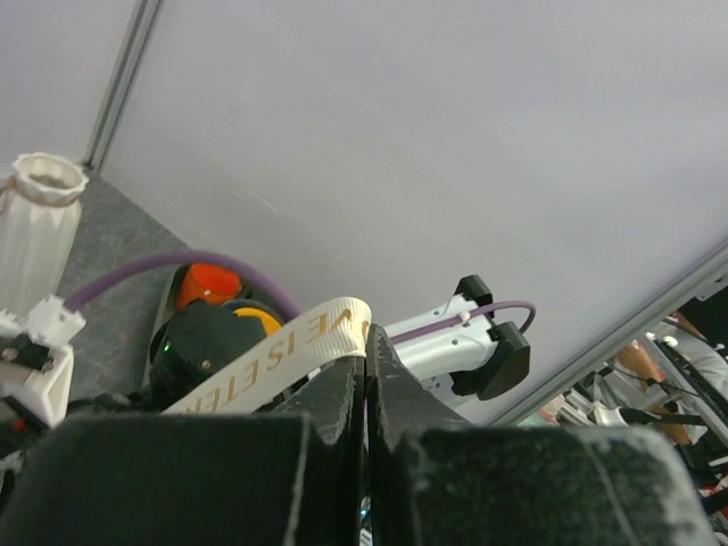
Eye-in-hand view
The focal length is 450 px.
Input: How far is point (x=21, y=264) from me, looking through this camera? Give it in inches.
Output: Approximately 20.7 inches.
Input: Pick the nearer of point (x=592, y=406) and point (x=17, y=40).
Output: Pretty sure it's point (x=17, y=40).
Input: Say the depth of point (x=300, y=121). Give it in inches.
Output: Maybe 31.4 inches.
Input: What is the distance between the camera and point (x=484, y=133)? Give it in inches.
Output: Around 28.5 inches.
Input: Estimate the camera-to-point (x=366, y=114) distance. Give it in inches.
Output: Depth: 30.0 inches.
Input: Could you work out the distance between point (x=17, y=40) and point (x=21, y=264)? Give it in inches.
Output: Roughly 14.0 inches.
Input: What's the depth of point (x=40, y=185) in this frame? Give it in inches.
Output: The camera is 18.9 inches from point (x=40, y=185).
